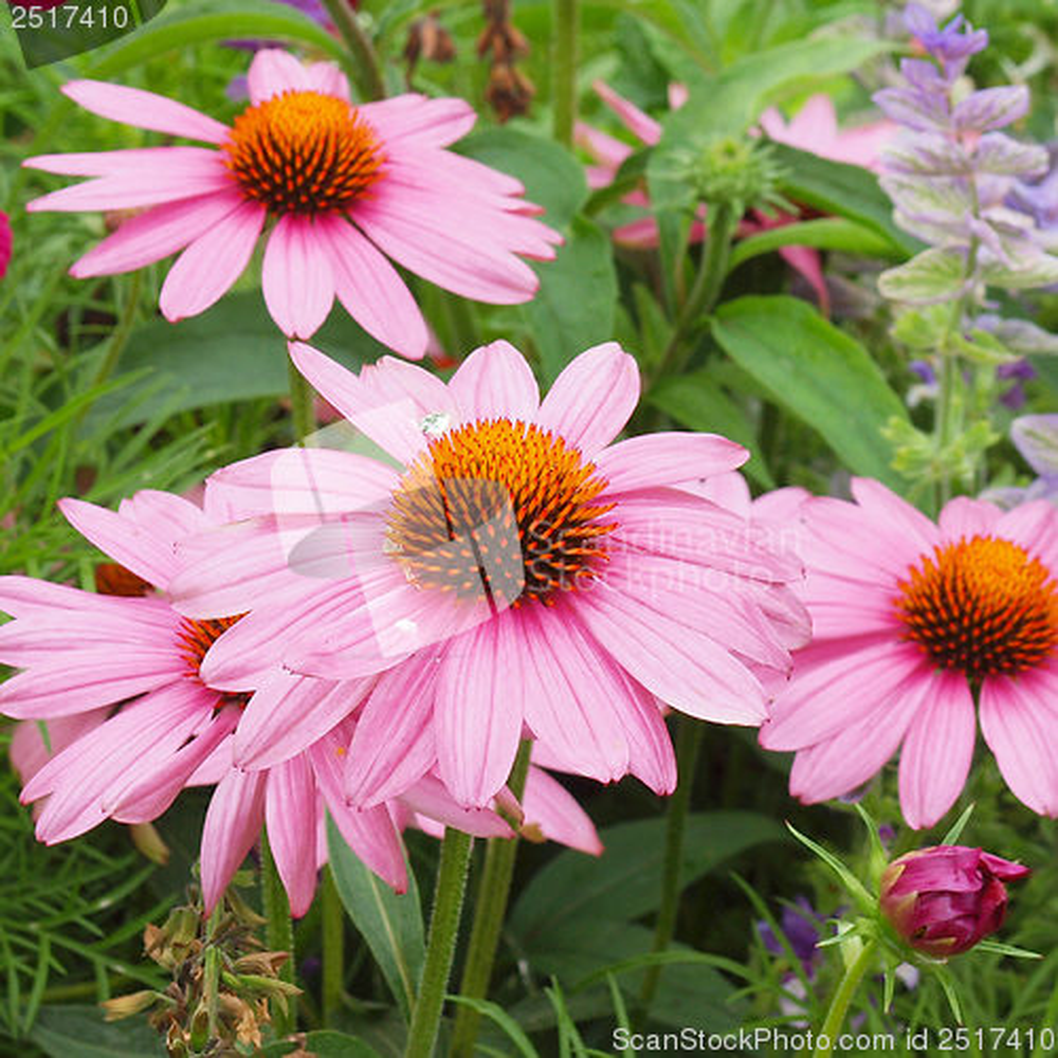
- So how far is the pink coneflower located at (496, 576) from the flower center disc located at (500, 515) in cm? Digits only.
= 0.9
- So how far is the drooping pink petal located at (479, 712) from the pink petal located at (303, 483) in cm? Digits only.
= 4.7
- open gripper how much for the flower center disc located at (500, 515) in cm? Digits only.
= 3.4
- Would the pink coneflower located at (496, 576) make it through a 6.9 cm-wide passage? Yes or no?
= No.
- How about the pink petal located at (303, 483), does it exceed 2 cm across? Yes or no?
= No.
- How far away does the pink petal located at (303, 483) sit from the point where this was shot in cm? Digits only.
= 34.4
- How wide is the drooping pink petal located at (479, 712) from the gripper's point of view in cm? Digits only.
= 1.3
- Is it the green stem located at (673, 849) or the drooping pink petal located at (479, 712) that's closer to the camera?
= drooping pink petal
